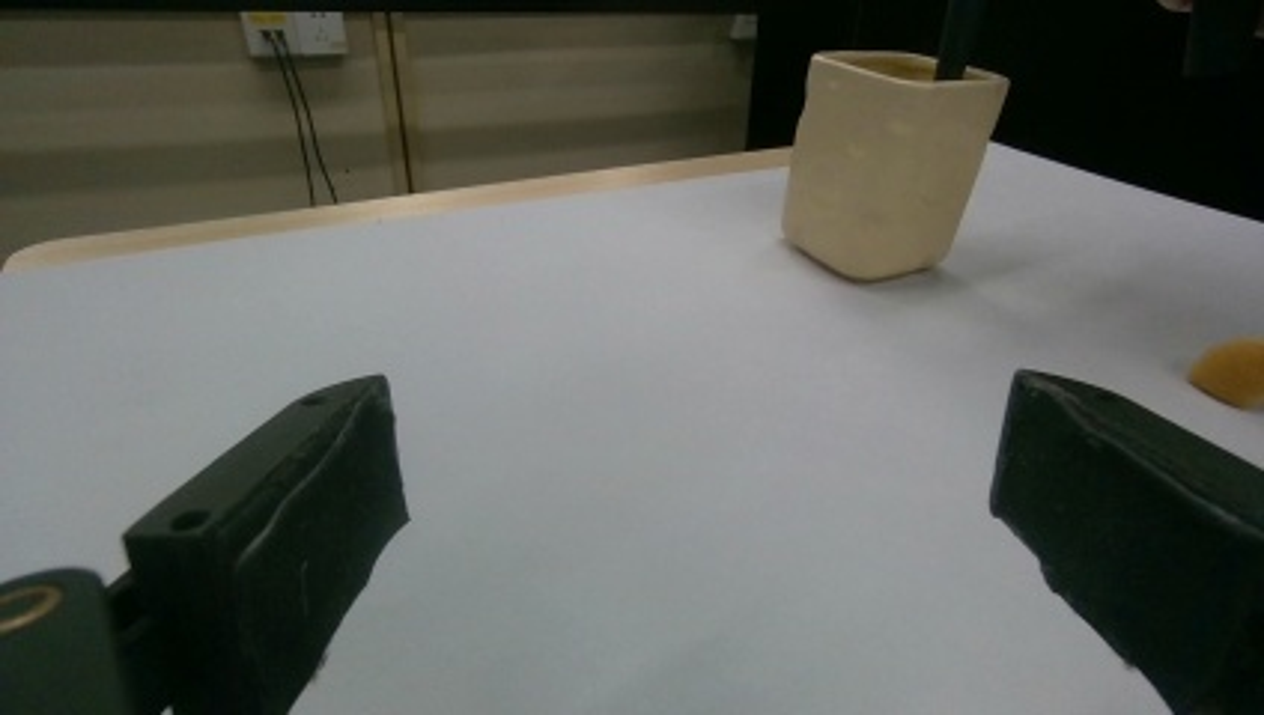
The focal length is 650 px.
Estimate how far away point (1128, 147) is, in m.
0.83
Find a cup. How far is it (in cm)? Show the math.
Pixel: (889, 162)
Edge pixels: (795, 147), (972, 185)
Size in the image = sqrt((972 - 795)^2 + (185 - 147)^2) = 181 px
Actual size ≈ 9.7 cm
Distance = focal length * actual size / size in the image = 650 * 9.7 / 181 = 34.8 cm
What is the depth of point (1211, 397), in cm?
29.2
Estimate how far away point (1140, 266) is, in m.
0.41
